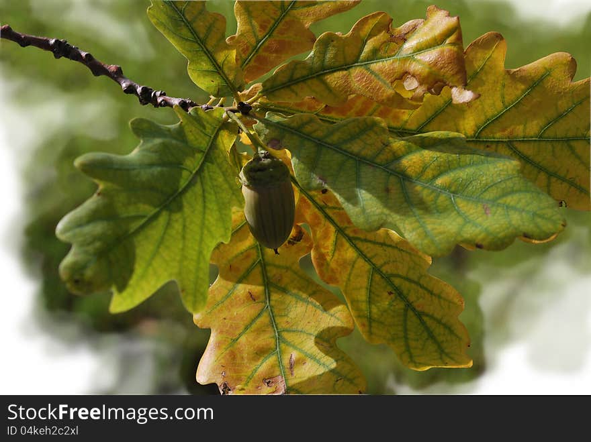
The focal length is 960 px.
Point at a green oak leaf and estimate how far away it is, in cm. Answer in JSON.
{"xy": [416, 182], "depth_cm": 25.5}
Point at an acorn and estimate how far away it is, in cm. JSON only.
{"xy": [268, 200], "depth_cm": 27.3}
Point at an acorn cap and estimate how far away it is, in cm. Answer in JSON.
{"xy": [264, 171], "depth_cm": 27.4}
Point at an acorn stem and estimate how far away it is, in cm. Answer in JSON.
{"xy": [248, 133], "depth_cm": 26.9}
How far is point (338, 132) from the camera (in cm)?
26.6
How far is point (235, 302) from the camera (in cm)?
30.6
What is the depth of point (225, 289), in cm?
30.6
